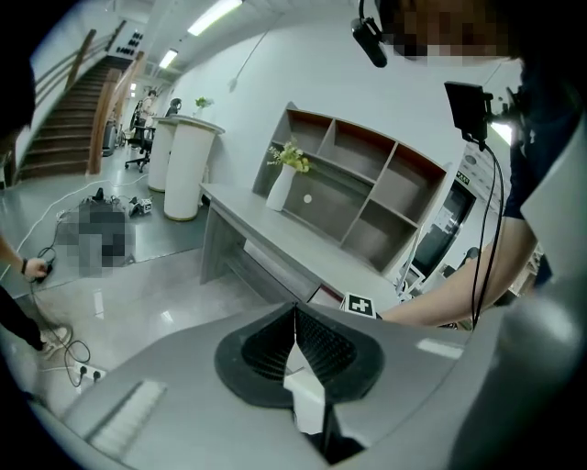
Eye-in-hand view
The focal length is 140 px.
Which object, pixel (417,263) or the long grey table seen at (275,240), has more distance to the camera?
Pixel (417,263) is further.
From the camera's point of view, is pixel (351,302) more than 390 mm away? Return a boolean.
false
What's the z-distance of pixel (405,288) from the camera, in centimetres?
Looks like 143.4 cm.
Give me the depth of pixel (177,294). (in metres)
0.723 m.
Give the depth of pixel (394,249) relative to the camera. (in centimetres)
About 59.5 cm from the camera.
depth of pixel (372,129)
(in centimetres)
46.8 cm from the camera.
